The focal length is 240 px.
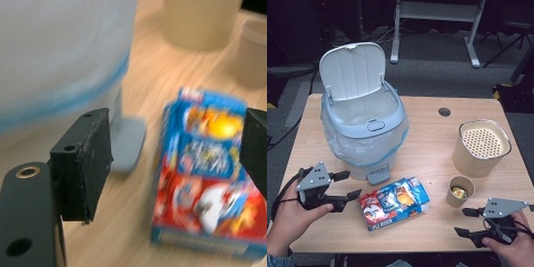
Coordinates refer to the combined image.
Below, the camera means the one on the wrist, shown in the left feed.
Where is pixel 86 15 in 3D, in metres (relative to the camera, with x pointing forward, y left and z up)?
(0.109, 0.021, 0.052)

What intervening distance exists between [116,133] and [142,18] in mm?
366

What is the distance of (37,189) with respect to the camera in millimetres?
68

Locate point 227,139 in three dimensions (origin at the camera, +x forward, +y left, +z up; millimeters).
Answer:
(239, -97, -6)

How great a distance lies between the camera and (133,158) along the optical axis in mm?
235

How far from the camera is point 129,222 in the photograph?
22.4 cm

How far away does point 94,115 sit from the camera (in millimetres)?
102

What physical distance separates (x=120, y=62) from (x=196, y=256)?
169 millimetres

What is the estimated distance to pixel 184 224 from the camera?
18.1cm

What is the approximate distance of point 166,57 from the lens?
414 mm

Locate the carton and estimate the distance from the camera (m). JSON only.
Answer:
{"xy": [214, 178], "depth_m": 0.206}

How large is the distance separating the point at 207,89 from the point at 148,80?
0.090m

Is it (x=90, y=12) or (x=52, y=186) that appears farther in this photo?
(x=90, y=12)

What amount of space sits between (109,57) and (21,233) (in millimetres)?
101

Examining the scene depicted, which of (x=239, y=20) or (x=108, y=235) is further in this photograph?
(x=239, y=20)

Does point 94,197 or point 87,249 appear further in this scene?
point 87,249

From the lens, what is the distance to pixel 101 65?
13.0 cm

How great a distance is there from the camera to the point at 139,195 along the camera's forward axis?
24.2 centimetres
